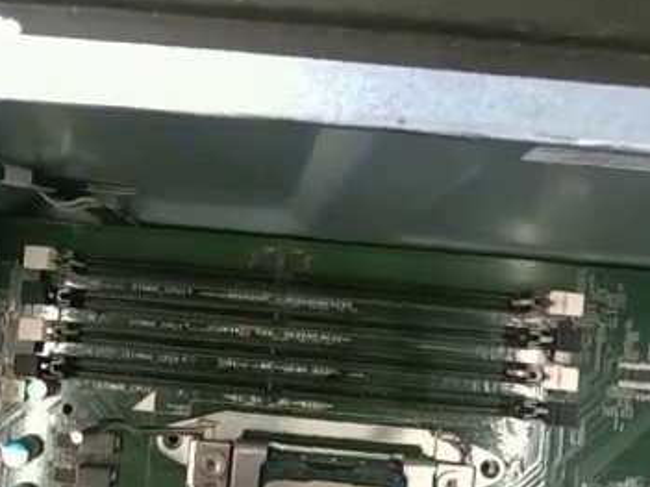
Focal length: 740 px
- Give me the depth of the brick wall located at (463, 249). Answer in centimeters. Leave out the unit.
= brick wall not visible
- Is the point at (399, 326) further back in the scene than the case wall located at (187, 80)? Reply YES or NO.
= YES
